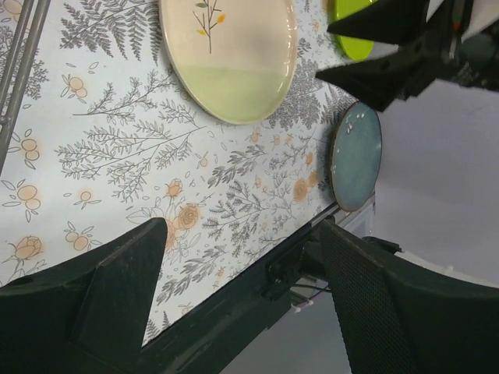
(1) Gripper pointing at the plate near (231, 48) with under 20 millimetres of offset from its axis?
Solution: No.
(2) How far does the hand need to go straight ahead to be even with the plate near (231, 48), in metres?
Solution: ~0.266 metres.
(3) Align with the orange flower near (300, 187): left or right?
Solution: Right.
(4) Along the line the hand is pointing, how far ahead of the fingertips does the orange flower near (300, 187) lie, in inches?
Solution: ~9.5 inches.
